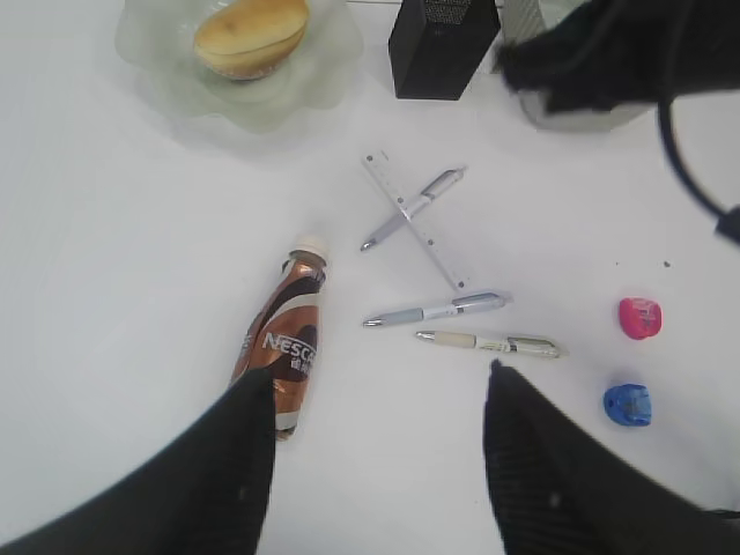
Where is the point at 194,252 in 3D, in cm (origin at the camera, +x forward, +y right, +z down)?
(49.7, -15.3, -0.5)

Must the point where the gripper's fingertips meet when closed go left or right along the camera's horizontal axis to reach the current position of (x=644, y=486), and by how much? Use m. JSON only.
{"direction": "right", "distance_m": 0.034}

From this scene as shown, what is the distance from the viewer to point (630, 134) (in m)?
0.657

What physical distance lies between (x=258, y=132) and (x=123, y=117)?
121 millimetres

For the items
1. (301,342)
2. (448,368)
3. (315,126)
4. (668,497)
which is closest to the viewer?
(668,497)

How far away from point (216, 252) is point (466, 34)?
29.8 centimetres

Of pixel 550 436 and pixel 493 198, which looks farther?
pixel 493 198

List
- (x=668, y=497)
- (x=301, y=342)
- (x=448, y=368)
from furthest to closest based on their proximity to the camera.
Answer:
1. (x=448, y=368)
2. (x=301, y=342)
3. (x=668, y=497)

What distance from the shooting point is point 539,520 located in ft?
0.291

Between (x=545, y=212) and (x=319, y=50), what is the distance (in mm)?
284

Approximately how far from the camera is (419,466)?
0.477m

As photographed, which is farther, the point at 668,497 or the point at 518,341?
the point at 518,341

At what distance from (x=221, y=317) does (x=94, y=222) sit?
0.135 m

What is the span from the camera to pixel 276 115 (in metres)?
0.557

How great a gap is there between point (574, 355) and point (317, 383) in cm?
24.8

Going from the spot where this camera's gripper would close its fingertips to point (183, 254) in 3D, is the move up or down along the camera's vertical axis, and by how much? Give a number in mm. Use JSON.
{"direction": "up", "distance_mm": 35}

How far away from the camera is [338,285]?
0.516m

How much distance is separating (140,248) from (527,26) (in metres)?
0.437

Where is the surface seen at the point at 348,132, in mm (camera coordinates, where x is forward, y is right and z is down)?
(574, -23, -127)

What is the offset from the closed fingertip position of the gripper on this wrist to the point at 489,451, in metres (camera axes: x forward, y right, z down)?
(-0.005, 0.022, 0.007)

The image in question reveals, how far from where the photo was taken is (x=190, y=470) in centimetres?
8.0

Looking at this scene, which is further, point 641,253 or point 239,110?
point 641,253

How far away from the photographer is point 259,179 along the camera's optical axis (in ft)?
1.753

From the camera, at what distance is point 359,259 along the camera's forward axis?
0.529 meters

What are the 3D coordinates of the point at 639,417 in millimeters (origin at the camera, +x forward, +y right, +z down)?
(518, 243, 144)

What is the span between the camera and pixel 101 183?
499 mm

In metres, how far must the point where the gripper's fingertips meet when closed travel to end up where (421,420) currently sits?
0.388
